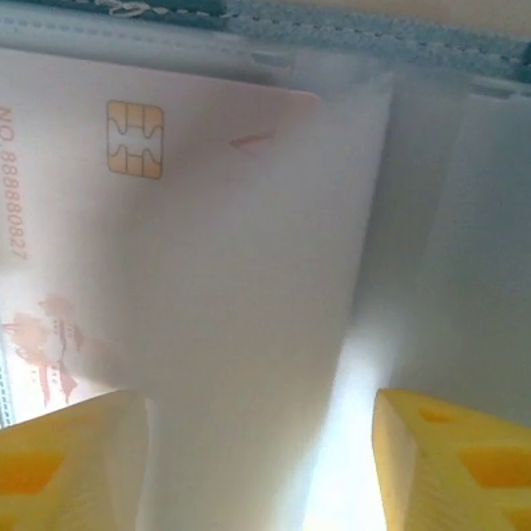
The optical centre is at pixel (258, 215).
> Tell me the x, y and z of the wallet as seen from the camera, in cm, with x right, y down, z forward.
(-0.1, 0.0, 8.3)
> What translation, in cm, carries the fingertip point onto the pale VIP card? Express it along the camera axes: x right, y down, z forward.
(-1.4, -3.5, -0.9)
